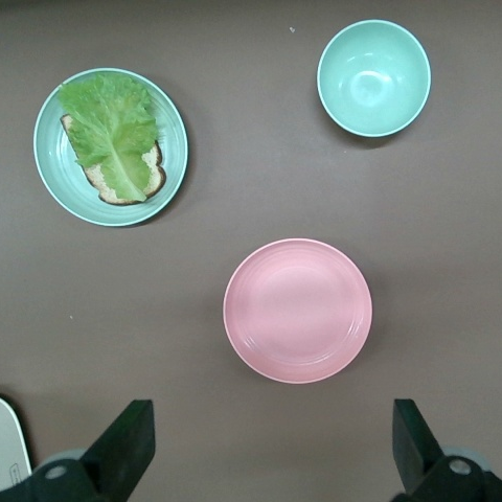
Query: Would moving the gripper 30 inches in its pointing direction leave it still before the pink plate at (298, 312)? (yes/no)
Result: no
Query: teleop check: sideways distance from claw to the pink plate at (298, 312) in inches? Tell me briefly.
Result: From here, 0.3 inches to the right.
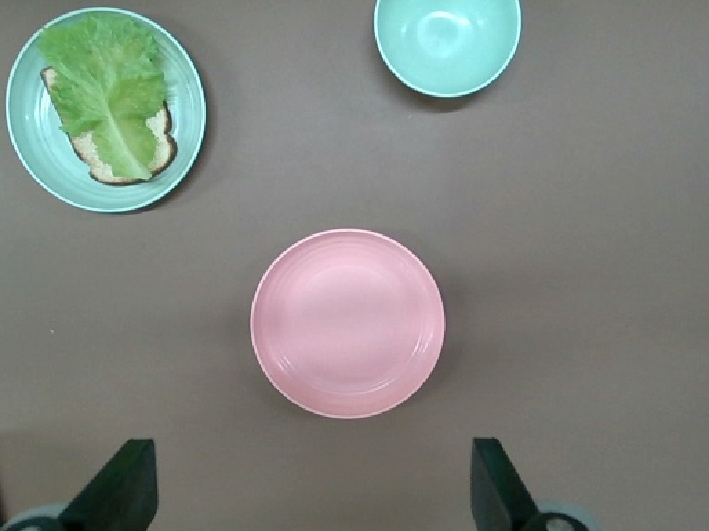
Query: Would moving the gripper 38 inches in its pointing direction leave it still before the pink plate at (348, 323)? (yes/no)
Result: no
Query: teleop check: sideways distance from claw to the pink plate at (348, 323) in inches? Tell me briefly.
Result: From here, 0.3 inches to the right.
